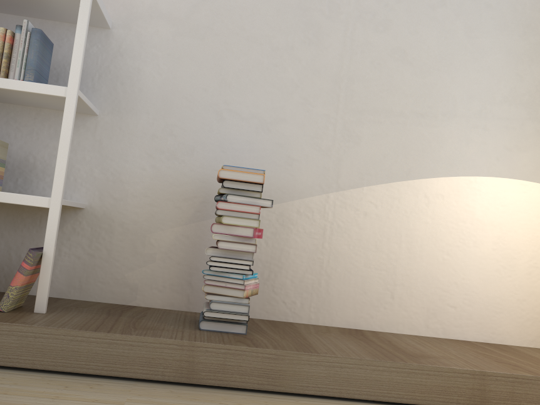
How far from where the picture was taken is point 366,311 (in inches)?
112

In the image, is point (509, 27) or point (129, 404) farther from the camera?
point (509, 27)

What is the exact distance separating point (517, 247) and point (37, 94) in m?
2.49

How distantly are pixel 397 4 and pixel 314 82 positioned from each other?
63 cm

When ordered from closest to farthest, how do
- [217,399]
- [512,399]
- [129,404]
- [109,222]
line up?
[129,404], [217,399], [512,399], [109,222]

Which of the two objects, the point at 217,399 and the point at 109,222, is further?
the point at 109,222

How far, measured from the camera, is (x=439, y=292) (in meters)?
2.90

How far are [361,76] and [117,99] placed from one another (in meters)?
1.26

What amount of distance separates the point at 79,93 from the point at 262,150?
36.9 inches

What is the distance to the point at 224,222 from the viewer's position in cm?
235

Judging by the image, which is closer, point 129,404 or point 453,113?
point 129,404

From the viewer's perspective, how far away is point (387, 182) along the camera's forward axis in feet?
9.50

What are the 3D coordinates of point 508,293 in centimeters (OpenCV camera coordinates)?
(125, 48, 294)

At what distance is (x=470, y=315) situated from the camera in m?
2.91

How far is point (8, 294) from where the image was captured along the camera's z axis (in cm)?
216

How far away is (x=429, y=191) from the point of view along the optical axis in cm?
292

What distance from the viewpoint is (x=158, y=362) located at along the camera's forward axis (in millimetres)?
2036

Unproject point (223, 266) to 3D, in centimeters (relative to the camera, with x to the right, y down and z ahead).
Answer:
(-19, 27, 234)

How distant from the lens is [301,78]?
2.87 metres

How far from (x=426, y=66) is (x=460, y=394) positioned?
65.5 inches

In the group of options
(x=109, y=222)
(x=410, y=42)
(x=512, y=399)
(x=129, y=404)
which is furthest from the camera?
(x=410, y=42)

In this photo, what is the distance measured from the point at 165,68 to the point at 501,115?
1792mm

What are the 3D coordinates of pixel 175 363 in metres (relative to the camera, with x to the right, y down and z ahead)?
(-0.34, 0.59, 2.04)
